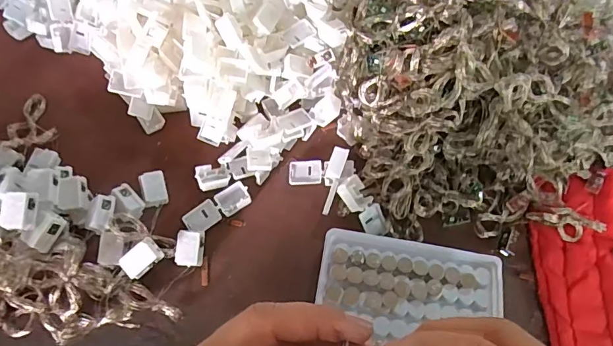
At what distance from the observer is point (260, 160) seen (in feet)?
1.20

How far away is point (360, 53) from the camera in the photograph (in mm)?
348

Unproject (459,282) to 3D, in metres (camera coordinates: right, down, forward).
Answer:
(0.111, 0.080, 0.320)

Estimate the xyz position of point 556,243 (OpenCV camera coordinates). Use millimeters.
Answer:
(198, 56, 350)

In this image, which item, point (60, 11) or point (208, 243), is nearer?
point (208, 243)

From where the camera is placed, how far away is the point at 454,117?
0.34m

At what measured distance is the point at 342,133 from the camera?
0.38 meters

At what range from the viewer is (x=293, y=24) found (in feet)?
1.27

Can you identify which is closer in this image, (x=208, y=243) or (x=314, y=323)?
(x=314, y=323)

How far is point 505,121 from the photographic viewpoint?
0.34 meters

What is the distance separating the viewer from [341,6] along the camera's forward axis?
0.38 metres

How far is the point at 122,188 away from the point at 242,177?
9.6 centimetres

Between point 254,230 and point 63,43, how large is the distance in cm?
26.1

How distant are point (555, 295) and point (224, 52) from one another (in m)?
0.32

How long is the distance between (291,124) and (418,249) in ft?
0.48

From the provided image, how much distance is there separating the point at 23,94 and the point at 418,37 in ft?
1.16

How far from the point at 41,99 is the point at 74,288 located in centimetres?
18.7

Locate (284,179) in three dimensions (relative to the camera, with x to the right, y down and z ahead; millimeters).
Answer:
(-19, 5, 378)

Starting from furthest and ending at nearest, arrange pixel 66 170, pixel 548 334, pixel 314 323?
pixel 66 170, pixel 548 334, pixel 314 323

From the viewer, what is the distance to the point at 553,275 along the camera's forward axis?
0.34 meters

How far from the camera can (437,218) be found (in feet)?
1.17

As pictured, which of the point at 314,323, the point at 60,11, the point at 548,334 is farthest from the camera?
the point at 60,11

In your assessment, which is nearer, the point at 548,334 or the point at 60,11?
the point at 548,334
